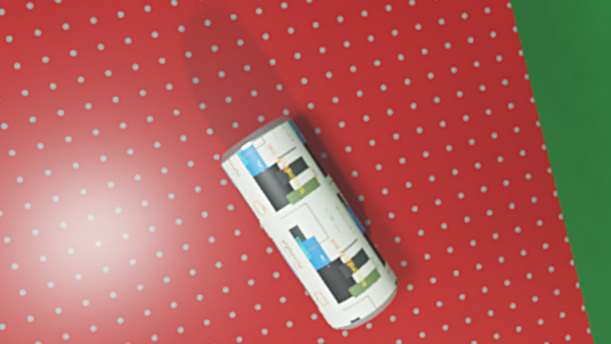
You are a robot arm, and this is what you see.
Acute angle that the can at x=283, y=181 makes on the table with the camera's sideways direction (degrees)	56
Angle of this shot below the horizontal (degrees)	85
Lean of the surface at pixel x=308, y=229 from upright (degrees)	82
